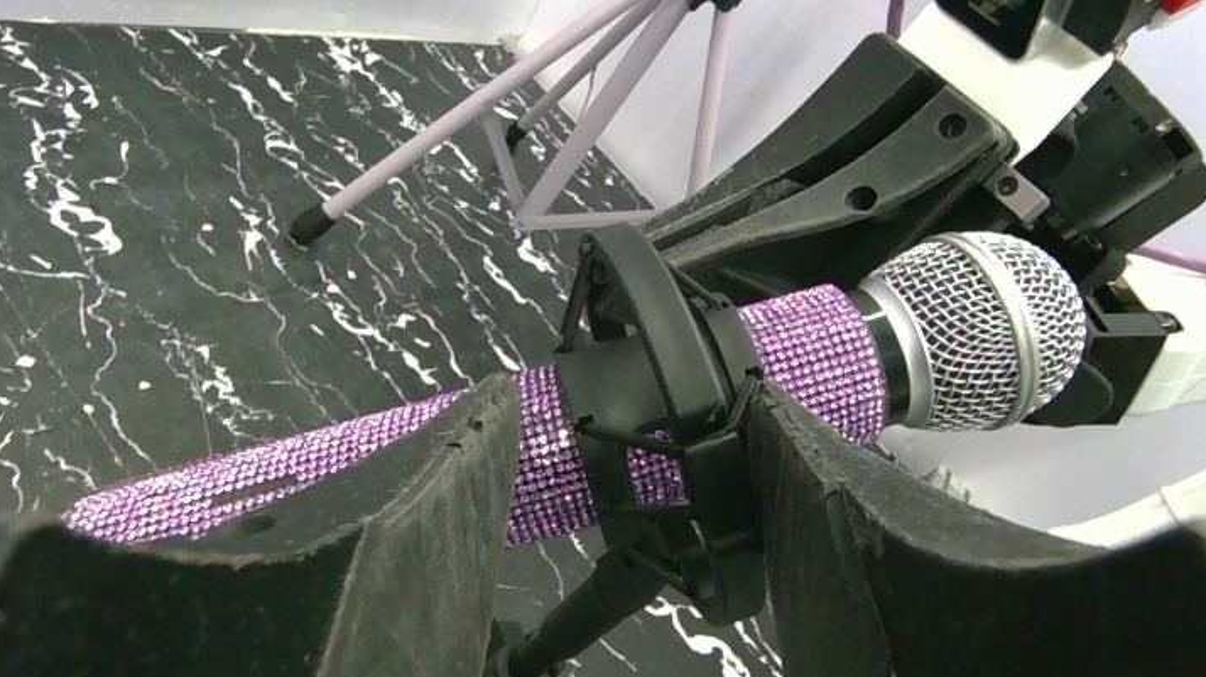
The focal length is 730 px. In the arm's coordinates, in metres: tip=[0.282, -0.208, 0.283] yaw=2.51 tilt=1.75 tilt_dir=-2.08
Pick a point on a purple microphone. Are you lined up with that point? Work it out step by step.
Purple microphone: pixel (941, 348)
Where the gripper would land if lowered straight down: (592, 430)
Gap right in the image ≈ 0.068 m
Gap up in the image ≈ 0.026 m
Image right, in the arm's axes = (cos(yaw), sin(yaw)) = (cos(2.51), sin(2.51)) = (-0.807, 0.590)
Image up, in the arm's axes = (-sin(yaw), cos(yaw)) = (-0.590, -0.807)
Move = gap right × image right + gap up × image up = 0.068 × (-0.807, 0.590) + 0.026 × (-0.590, -0.807) = (-0.070, 0.019) m
Target = tip + move = (0.282, -0.208) + (-0.070, 0.019) = (0.212, -0.189) m
Length of the move = √((-0.070)² + 0.019²) = 0.073 m
Lined up (within 0.02 m)? 0.073 ≥ 0.02, so no
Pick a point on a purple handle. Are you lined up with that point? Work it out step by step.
Purple handle: pixel (806, 323)
Where the gripper would land if lowered straight down: (592, 430)
Gap right in the image ≈ 0.037 m
Gap up in the image ≈ 0.029 m
Image right, in the arm's axes = (cos(yaw), sin(yaw)) = (cos(2.51), sin(2.51)) = (-0.807, 0.590)
Image up, in the arm's axes = (-sin(yaw), cos(yaw)) = (-0.590, -0.807)
Move = gap right × image right + gap up × image up = 0.037 × (-0.807, 0.590) + 0.029 × (-0.590, -0.807) = (-0.047, -0.002) m
Target = tip + move = (0.282, -0.208) + (-0.047, -0.002) = (0.235, -0.210) m
Length of the move = √((-0.047)² + (-0.002)²) = 0.047 m
Lined up (within 0.02 m)? 0.047 ≥ 0.02, so no
